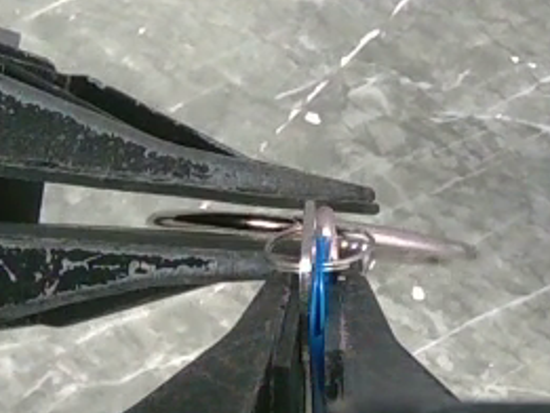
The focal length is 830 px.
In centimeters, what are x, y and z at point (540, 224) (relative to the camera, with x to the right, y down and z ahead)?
(14.9, 1.0, 45.3)

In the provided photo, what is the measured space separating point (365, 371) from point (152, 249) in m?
0.062

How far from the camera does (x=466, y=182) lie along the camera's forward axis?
17.91 inches

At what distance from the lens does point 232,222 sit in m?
0.157

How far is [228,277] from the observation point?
15.3 cm

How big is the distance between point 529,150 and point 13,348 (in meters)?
0.298

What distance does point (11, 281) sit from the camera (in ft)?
0.457

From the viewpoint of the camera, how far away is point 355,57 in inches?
18.21

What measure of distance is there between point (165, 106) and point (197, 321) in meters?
0.117

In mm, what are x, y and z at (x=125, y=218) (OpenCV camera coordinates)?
(-78, 6, 449)

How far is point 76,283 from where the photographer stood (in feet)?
0.469

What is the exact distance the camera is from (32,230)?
14.5 centimetres

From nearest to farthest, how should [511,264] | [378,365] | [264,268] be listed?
[378,365]
[264,268]
[511,264]

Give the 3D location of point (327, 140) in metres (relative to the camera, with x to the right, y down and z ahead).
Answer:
(0.030, -0.037, 0.457)

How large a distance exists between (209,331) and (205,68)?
0.143m

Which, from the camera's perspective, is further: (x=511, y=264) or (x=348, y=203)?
(x=511, y=264)

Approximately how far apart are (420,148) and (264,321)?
0.353 m

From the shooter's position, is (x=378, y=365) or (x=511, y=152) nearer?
(x=378, y=365)

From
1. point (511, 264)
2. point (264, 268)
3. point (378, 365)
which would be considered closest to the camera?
point (378, 365)

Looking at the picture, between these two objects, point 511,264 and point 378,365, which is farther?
point 511,264

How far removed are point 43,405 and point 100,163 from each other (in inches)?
12.97

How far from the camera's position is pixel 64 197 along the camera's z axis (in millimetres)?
450

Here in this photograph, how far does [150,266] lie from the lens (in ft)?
0.482
